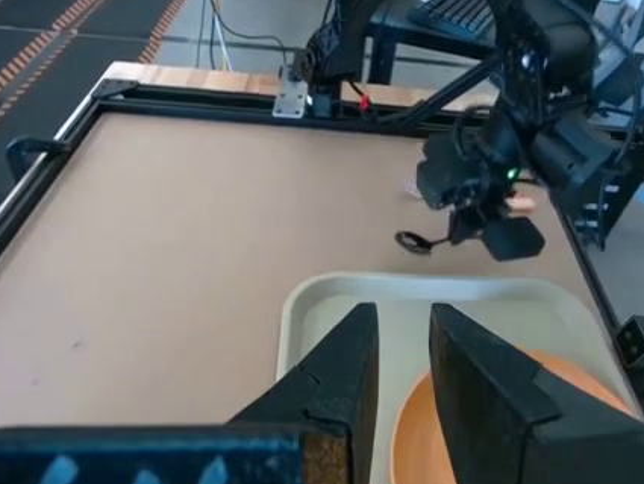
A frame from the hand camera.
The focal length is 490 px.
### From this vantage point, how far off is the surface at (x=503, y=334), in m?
Maybe 0.562 m.

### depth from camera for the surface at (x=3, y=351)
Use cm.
The surface at (x=3, y=351) sits about 52.6 cm away.

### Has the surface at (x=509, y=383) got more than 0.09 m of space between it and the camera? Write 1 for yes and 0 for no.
0

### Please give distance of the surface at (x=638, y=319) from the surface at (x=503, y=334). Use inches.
Best guess: 5.8 in.

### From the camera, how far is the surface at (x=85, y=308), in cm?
The surface at (x=85, y=308) sits about 56.7 cm away.

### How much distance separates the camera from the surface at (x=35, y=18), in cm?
It's 296.8 cm away.

